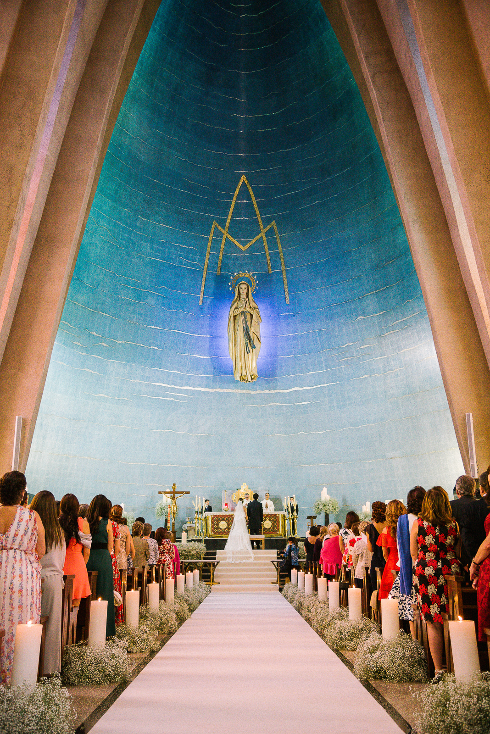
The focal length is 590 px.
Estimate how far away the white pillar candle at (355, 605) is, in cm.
565.2
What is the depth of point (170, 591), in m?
7.758
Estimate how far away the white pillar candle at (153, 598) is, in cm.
659.4
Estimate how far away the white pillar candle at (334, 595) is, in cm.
666.4
